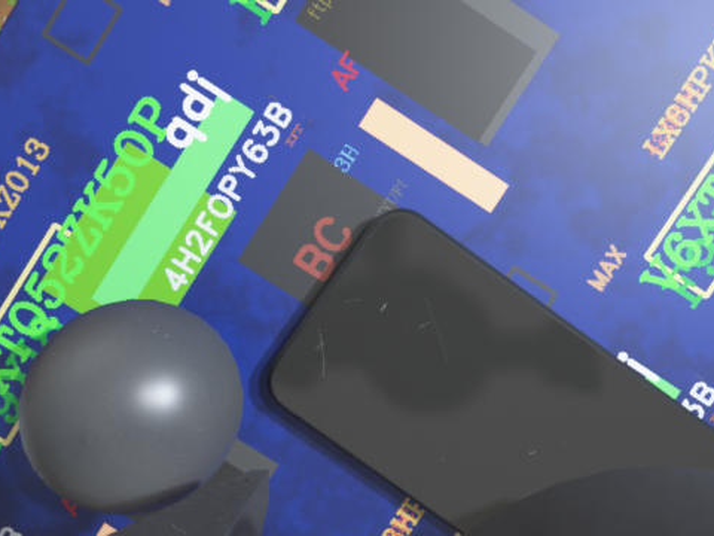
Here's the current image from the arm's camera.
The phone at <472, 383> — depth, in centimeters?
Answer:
19.2
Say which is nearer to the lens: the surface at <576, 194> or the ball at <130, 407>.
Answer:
ball at <130, 407>
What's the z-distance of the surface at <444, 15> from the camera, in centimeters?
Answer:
19.3
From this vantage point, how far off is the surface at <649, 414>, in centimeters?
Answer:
19.2
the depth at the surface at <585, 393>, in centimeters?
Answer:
19.2
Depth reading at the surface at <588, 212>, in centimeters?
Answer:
19.7
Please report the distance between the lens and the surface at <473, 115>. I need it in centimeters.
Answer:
19.5
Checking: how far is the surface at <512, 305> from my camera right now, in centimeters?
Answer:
19.0
